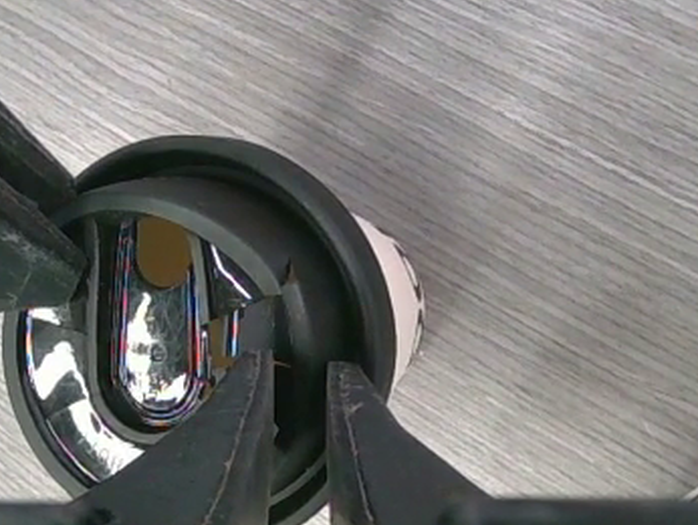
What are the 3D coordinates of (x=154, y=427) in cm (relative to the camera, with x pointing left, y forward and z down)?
(3.9, 15.4, 3.3)

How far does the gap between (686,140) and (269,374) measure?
0.16m

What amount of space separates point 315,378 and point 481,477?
13.4cm

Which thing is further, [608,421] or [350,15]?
[350,15]

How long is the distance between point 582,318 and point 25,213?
0.17 metres

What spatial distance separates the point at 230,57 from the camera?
0.913 ft

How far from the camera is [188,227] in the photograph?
0.14 metres

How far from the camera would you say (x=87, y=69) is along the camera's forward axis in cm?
29.6

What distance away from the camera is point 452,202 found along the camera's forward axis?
0.844 feet

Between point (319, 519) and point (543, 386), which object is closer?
point (543, 386)

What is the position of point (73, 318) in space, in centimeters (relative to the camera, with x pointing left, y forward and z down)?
(5.6, 15.8, 1.1)

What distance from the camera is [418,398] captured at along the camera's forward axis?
26.2cm

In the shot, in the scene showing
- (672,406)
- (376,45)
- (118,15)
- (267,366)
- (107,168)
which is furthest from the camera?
(118,15)

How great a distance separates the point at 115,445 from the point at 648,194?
0.557 ft

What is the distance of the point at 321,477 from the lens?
14.7 cm

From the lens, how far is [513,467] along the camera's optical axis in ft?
0.83

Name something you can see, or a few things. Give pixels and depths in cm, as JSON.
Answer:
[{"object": "lid", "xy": [339, 259], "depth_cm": 15.0}]

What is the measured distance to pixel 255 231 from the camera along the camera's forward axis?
0.14 m
